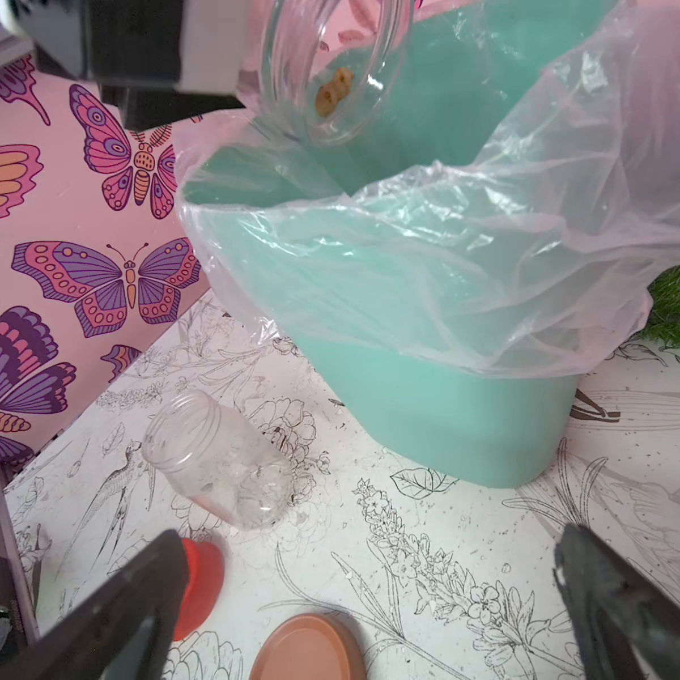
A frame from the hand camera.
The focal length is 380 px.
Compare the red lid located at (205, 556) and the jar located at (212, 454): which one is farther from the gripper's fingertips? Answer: the red lid
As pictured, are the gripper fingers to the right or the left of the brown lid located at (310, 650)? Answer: right
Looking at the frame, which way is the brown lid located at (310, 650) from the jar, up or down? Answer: down
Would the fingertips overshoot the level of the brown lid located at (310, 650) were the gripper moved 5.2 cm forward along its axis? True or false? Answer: false
